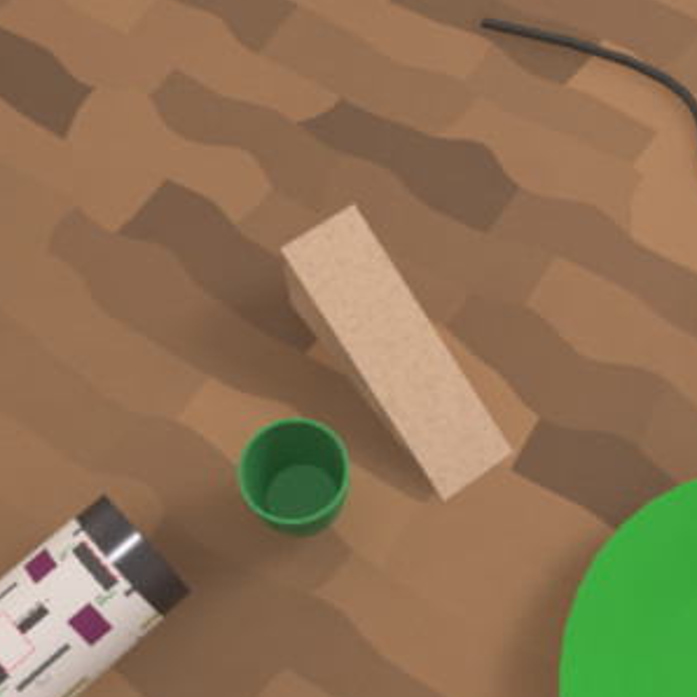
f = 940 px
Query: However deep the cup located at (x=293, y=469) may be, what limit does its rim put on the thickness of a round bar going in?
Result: Around 42 mm
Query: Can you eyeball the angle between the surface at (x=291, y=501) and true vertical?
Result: Around 90°
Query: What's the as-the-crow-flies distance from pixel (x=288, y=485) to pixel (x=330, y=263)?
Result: Around 102 mm
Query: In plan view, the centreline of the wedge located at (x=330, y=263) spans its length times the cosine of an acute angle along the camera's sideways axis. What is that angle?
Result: Around 55°
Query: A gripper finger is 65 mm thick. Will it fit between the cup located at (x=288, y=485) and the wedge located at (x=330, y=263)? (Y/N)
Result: N
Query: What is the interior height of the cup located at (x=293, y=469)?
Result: Around 41 mm
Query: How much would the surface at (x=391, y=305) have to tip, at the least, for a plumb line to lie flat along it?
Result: Around 68°
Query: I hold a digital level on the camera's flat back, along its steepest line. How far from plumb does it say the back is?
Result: Around 64°
